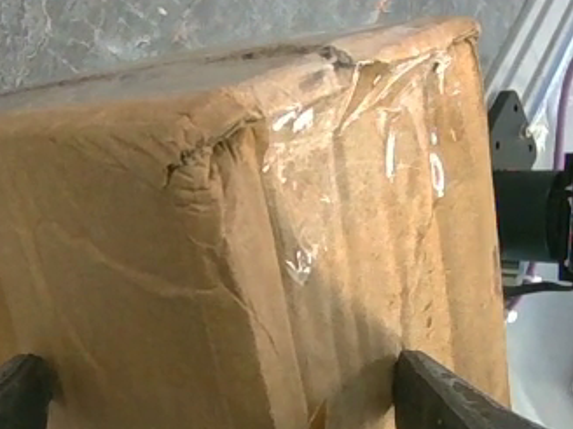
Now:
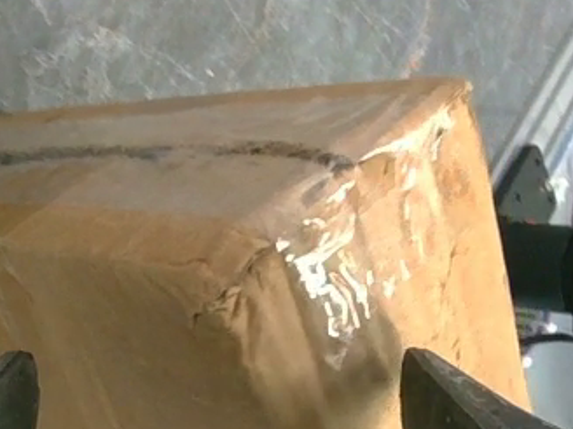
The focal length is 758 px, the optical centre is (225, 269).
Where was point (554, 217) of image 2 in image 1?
[536, 164]
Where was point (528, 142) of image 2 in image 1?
[505, 87]
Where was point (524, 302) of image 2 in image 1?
[509, 251]
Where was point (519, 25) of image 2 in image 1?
out of view
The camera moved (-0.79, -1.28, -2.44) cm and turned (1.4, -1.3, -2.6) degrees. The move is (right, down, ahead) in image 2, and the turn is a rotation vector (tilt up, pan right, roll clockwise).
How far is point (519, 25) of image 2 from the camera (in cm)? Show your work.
Match in image 1: out of view, so can't triangulate
Depth ≈ 56.6 cm
